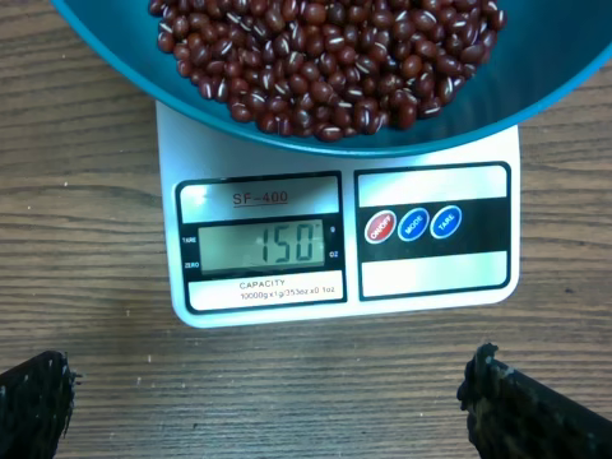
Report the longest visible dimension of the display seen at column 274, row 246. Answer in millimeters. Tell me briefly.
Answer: I make the display seen at column 274, row 246 about 51mm.
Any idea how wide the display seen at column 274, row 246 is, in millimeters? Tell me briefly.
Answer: Just about 19mm.
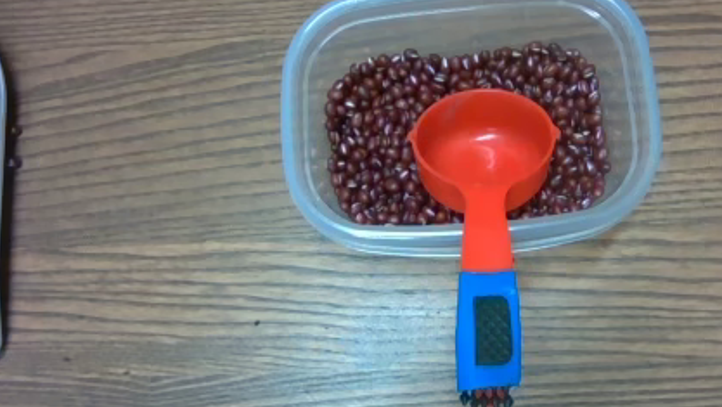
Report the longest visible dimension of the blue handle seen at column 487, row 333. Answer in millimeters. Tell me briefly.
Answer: I make the blue handle seen at column 487, row 333 about 42mm.
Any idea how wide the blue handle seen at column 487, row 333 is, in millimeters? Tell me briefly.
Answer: Just about 23mm.
